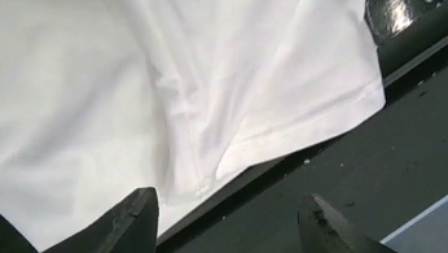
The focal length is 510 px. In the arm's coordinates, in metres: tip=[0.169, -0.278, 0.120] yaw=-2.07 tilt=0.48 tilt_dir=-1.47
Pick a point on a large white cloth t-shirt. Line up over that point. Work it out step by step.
Large white cloth t-shirt: pixel (96, 11)
Spot straight below the gripper: (143, 60)
Offset right in the picture ~ -0.017 m
Offset up in the picture ~ 0.024 m
Picture right, in the arm's axes = (cos(yaw), sin(yaw)) = (cos(-2.07), sin(-2.07)) = (-0.479, -0.878)
Picture up, in the arm's axes = (-sin(yaw), cos(yaw)) = (0.878, -0.479)
Move = offset right * picture right + offset up * picture up = -0.017 * (-0.479, -0.878) + 0.024 * (0.878, -0.479) = (0.029, 0.003) m
Goal = tip + move = (0.169, -0.278) + (0.029, 0.003) = (0.198, -0.275) m
Distance to move = sqrt(0.029**2 + 0.003**2) = 0.029 m
Lined up already (within 0.02 m)? 0.029 >= 0.02, so no
